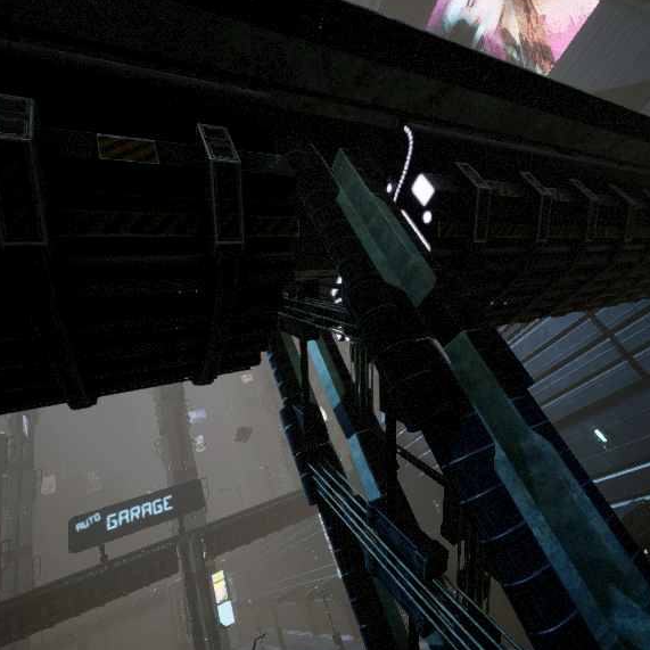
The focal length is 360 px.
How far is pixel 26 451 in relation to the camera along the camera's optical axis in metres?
43.6

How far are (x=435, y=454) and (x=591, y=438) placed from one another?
15.7 metres

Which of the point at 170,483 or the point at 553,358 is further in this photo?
the point at 170,483

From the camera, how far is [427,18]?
32.0m

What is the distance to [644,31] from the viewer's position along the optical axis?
760 inches

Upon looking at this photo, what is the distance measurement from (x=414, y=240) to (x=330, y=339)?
2.63m

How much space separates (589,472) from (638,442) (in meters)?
2.46

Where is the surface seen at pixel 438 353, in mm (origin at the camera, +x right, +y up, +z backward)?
(972, -238, -3090)

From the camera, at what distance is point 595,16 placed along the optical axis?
21.1 meters

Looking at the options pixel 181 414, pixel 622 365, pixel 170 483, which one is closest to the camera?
pixel 622 365

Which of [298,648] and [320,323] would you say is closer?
[320,323]

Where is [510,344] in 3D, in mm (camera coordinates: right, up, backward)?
(9000, -915, -17486)

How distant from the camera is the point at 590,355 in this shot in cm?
1386

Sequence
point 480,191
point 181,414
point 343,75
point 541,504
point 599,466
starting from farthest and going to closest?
point 181,414 → point 599,466 → point 480,191 → point 343,75 → point 541,504

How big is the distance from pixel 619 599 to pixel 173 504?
27.9 metres

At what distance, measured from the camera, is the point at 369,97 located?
4405 millimetres

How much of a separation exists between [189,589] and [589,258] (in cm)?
3004

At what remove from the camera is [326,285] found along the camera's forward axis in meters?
6.07

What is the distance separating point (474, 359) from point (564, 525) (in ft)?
4.54

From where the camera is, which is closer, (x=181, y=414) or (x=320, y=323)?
(x=320, y=323)

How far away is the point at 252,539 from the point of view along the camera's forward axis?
28.1 m

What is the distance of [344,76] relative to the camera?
4.09 m

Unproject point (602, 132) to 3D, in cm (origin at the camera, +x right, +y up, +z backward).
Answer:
(518, 359, -658)
